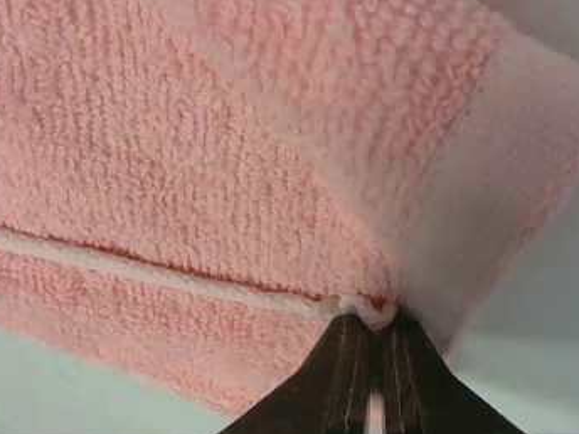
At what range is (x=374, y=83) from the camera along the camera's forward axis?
10.1cm

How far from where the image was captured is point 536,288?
5.02 inches

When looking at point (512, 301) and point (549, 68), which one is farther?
point (512, 301)

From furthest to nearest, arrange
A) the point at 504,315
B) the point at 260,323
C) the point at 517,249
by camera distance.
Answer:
the point at 260,323 → the point at 504,315 → the point at 517,249

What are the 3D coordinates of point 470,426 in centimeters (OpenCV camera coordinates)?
(2.2, 2.6, 7.9)

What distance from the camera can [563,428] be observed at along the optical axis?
0.532 feet

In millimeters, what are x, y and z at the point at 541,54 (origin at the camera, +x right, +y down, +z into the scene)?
(36, -23, 91)

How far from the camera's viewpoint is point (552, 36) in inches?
3.51

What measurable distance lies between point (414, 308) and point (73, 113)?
0.257 ft

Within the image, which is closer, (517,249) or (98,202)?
(517,249)

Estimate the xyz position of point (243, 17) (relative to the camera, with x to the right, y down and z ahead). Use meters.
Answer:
(-0.007, -0.030, 0.104)

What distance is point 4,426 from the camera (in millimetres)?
317

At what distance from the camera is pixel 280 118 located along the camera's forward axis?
11.6cm

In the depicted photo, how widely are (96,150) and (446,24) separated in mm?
79

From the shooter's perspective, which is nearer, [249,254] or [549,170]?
[549,170]

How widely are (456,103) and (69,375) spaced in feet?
0.625

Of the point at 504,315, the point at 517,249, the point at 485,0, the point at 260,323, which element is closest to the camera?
the point at 485,0

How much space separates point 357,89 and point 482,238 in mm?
35

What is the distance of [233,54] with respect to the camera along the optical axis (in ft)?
0.359

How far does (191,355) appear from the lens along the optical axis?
0.178m

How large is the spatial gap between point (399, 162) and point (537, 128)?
24 mm

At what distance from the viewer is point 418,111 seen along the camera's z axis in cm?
10.2
